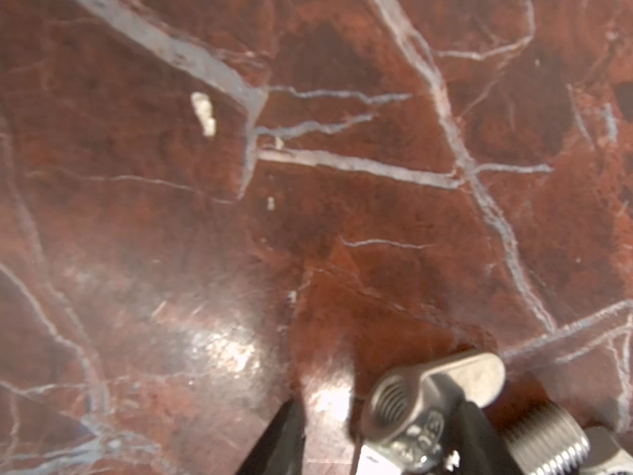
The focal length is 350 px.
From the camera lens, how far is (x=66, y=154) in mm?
89

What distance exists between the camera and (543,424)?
8.9 cm

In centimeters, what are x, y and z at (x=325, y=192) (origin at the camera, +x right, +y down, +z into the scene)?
(0.3, -1.0, 8.6)

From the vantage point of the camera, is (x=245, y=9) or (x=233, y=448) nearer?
(x=245, y=9)

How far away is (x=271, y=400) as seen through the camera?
0.332 ft

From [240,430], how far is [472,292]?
0.07 m

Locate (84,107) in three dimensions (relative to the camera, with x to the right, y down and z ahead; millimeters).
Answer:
(-49, -26, 86)

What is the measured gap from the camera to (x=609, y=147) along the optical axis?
0.249ft

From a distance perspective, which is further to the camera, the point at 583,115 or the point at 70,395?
the point at 70,395

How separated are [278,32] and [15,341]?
9.4 centimetres

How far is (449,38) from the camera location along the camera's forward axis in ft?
0.24

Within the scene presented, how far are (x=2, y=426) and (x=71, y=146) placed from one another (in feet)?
0.24

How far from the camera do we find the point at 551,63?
0.07 m

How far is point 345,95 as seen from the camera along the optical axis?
3.13 inches

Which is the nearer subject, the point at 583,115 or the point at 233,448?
the point at 583,115

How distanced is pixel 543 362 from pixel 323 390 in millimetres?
65

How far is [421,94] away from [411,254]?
0.04m

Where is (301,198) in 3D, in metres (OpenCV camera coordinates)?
(-0.003, -0.009, 0.087)

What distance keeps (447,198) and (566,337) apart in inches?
2.13

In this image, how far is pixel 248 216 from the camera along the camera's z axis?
0.291 feet

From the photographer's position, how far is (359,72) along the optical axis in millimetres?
78
